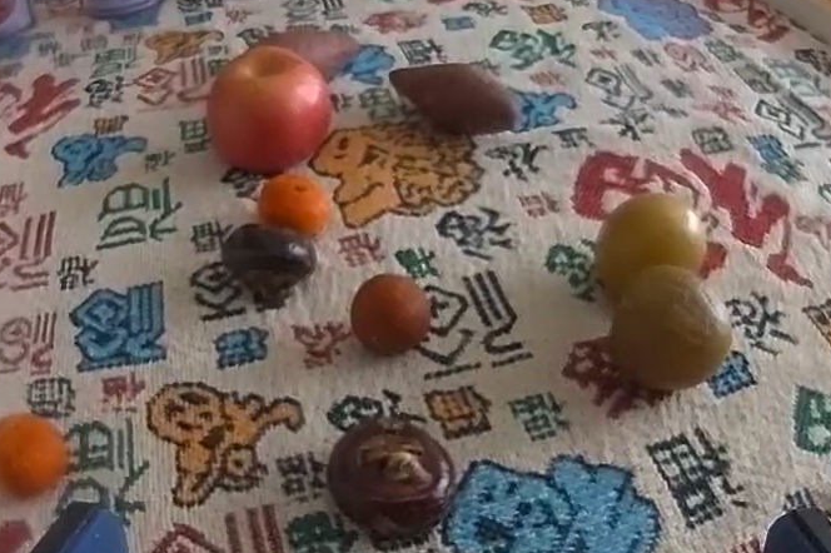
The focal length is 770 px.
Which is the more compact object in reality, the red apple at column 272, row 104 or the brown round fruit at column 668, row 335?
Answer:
brown round fruit
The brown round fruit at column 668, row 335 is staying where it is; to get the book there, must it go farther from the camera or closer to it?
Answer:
closer
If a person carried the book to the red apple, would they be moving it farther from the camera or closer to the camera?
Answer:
closer
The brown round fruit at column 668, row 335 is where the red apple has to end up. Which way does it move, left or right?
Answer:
right
